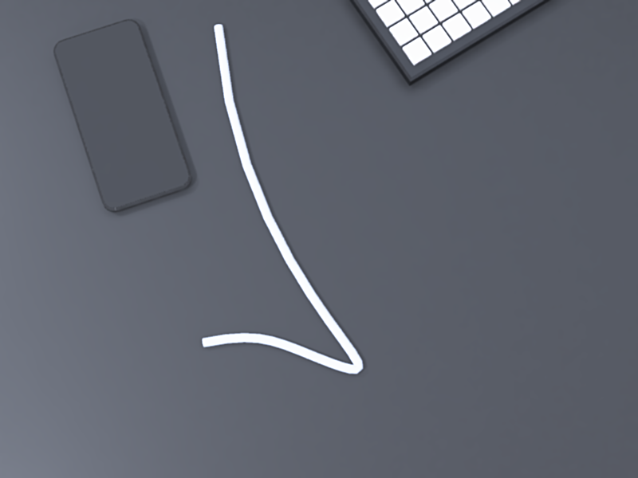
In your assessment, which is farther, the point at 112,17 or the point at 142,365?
the point at 112,17

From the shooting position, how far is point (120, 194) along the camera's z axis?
3.315 ft

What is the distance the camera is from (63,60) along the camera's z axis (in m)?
1.04

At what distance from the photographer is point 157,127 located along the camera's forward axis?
3.359 feet

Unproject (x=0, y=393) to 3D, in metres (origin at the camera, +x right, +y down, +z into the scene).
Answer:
(-0.238, 0.115, 0.981)

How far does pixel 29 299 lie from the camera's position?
998 millimetres

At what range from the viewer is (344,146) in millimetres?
1030

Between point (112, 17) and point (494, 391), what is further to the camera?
point (112, 17)

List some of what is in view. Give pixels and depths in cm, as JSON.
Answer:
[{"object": "phone", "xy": [122, 115], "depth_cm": 102.6}]

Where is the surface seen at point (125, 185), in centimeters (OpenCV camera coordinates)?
(-14.9, -4.2, 101.2)

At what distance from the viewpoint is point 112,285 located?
3.286 feet

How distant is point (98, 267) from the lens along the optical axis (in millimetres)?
1005

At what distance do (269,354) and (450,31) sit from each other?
292 millimetres

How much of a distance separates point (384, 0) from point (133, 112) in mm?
218

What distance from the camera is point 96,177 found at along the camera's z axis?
1.01 m

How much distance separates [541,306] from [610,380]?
7.5 centimetres

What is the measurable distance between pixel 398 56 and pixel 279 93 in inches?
3.87
